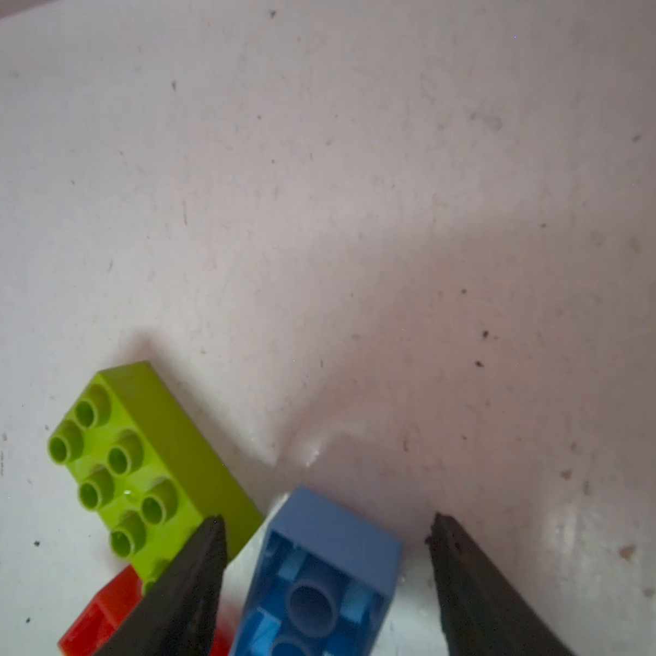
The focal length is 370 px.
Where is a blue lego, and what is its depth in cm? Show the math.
Location: (350, 589)
Endpoints: (255, 567), (387, 608)
Size in the image = sqrt((387 - 255)^2 + (608 - 567)^2) = 138 px
True size ≈ 3.2 cm
Distance from the camera = focal length * true size / size in the image = 370 * 3.2 / 138 = 8.6 cm
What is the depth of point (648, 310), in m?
0.081
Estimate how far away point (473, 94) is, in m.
0.088
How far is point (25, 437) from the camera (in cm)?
14.7
